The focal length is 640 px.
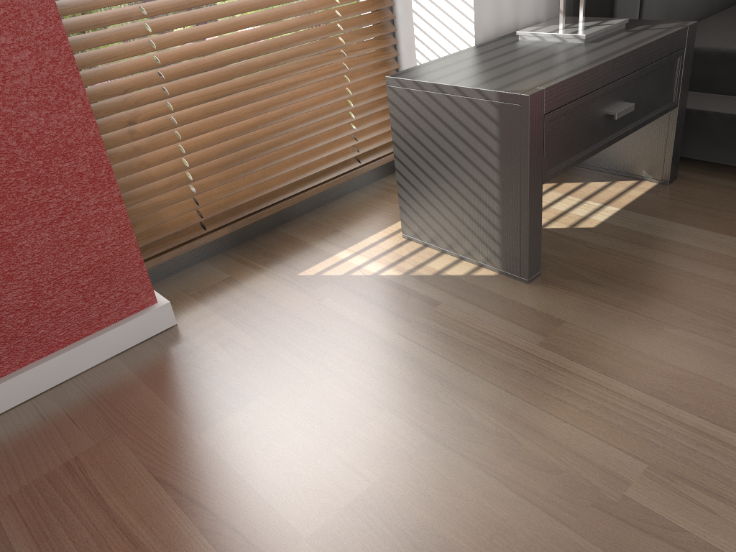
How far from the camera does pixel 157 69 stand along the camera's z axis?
1.46 m

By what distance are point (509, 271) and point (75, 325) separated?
37.1 inches

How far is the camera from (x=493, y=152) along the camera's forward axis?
134cm

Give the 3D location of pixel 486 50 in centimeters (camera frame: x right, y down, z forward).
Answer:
(29, -56, 159)

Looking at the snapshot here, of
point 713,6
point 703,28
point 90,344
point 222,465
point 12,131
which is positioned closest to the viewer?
point 222,465

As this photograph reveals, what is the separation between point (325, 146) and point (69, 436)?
1.05m

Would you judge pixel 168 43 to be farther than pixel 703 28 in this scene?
No

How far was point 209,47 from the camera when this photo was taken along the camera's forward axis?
151 cm

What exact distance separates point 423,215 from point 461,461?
736 millimetres

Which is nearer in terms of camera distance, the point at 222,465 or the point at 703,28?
the point at 222,465

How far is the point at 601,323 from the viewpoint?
127 cm

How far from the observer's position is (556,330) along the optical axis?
4.15ft

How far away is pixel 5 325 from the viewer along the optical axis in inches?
48.2

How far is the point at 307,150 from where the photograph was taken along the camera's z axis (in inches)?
70.3

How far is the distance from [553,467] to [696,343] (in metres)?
0.42

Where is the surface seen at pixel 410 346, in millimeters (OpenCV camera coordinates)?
(86, 141, 1280)

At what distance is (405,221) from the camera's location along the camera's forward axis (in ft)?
5.44

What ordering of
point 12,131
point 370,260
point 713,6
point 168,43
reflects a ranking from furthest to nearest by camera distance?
point 713,6 → point 370,260 → point 168,43 → point 12,131

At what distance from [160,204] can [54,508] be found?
758 millimetres

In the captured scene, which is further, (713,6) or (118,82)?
(713,6)

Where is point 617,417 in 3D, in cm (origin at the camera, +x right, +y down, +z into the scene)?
(41, 23, 105)

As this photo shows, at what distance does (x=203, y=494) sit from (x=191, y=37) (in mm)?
1019

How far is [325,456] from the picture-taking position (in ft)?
3.45
